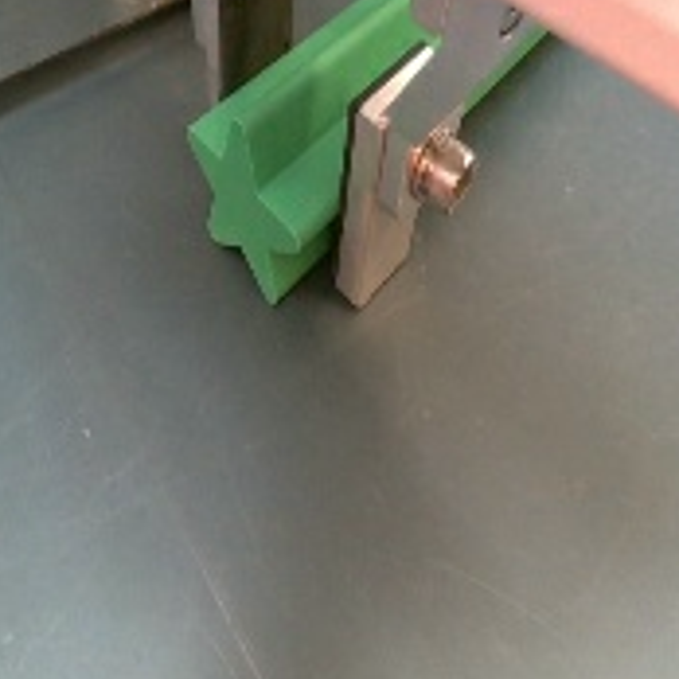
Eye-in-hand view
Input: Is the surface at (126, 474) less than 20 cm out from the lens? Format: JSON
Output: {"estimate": true}
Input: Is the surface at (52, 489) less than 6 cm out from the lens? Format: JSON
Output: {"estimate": false}
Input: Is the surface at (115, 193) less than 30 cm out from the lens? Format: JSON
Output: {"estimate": true}
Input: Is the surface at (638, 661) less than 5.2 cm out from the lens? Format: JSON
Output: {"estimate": false}
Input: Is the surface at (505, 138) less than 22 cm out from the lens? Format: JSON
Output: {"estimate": true}
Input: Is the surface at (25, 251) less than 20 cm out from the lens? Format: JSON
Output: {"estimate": true}
